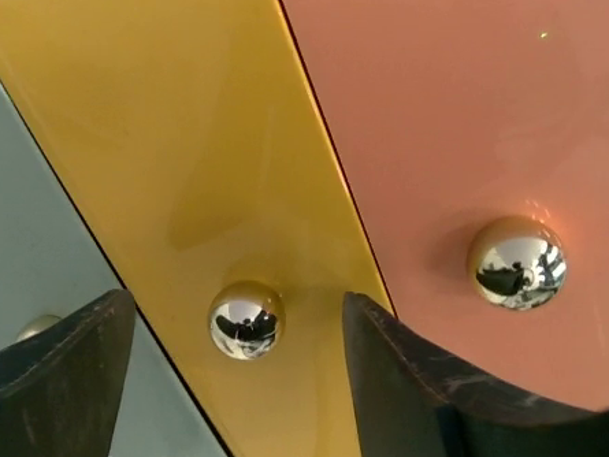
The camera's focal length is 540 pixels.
distant one of pixel (3, 309), the gold knob at (245, 318) = Pixel (3, 309)
distant one of pixel (378, 49), pixel (63, 303) = Pixel (63, 303)
distant one of pixel (0, 188), pixel (511, 84) = Pixel (0, 188)
